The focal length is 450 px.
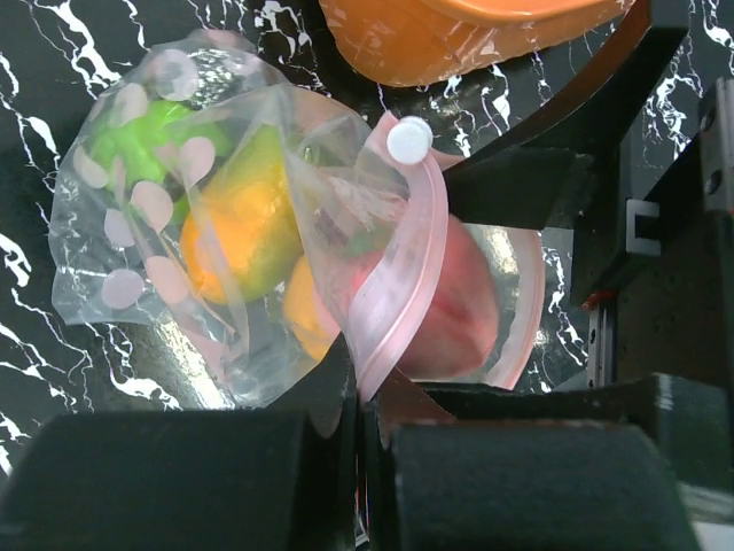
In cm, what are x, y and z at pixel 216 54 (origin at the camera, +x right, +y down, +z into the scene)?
(-8.5, -12.6, 24.8)

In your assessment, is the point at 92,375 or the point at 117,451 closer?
the point at 117,451

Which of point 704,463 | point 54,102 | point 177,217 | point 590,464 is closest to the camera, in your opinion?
point 590,464

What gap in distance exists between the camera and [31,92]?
299mm

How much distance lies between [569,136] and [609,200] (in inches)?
1.10

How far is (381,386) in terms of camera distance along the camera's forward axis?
9.3 centimetres

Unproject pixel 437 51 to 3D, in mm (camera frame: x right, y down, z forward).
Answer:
(40, -132, 258)

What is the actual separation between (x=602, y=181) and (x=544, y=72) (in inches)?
10.67

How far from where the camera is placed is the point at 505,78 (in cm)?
37.9

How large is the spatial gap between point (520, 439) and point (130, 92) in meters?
0.283

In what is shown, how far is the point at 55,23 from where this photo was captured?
0.299 metres

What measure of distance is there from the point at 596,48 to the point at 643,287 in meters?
0.361

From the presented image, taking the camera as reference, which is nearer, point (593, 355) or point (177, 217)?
point (593, 355)

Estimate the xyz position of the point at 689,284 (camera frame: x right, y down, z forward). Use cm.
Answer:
(7.5, 0.1, 10.3)

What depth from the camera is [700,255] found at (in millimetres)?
102

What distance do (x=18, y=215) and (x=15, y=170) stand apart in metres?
0.030

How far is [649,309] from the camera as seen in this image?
4.80 inches

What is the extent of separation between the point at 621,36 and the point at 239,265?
18.2cm

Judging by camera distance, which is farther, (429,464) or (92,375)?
(92,375)

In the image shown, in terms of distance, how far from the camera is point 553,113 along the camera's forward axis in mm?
153

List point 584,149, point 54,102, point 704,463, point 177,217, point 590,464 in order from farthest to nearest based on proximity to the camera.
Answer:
point 54,102, point 177,217, point 584,149, point 704,463, point 590,464

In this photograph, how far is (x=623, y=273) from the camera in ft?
0.491

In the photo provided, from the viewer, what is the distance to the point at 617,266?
14.8 cm
